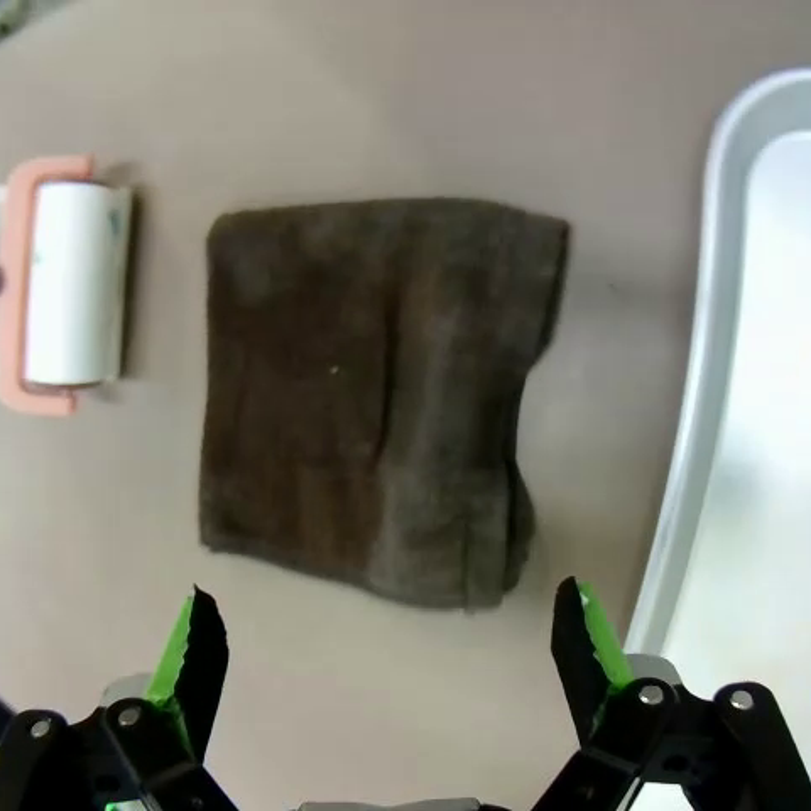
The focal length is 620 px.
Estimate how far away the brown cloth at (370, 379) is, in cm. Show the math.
Physical size ≈ 16.4 cm
Opposite edges: (347, 581), (392, 202)
Size in the image = sqrt((392 - 347)^2 + (581 - 202)^2) = 382 px
Distance from the camera = focal length * physical size / size in the image = 620 * 16.4 / 382 = 26.6 cm
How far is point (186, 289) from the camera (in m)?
0.305
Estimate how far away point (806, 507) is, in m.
0.182
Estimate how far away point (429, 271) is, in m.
0.230
